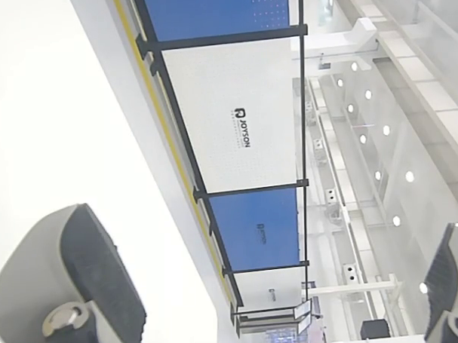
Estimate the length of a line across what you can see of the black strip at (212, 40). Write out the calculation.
True span ≈ 99.8 cm
Opposite edges: (148, 48), (307, 29)
Span in pixels = √((307 - 148)² + (48 - 29)²) = 160 px
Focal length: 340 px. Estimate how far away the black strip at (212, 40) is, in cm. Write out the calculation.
Depth = focal length × true span / span in pixels = 340 × 99.8 / 160 = 212.1 cm
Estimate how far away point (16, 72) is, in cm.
29.5
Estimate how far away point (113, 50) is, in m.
1.92
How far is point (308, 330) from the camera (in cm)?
457.9
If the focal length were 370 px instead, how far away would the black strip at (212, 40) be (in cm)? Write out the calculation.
Depth = focal length × true span / span in pixels = 370 × 99.8 / 160 = 230.8 cm
